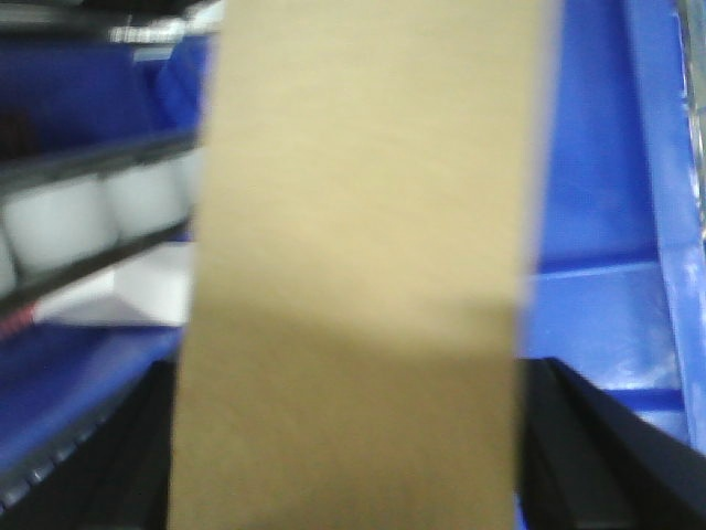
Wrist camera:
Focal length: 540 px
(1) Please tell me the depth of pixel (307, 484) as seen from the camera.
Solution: 8.2 centimeters
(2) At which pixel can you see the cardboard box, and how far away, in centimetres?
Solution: (364, 255), 8.4 centimeters
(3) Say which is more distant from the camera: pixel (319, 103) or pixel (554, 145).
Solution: pixel (554, 145)
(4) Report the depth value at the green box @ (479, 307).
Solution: not in the image
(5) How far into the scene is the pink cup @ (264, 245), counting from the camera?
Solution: no pink cup in view
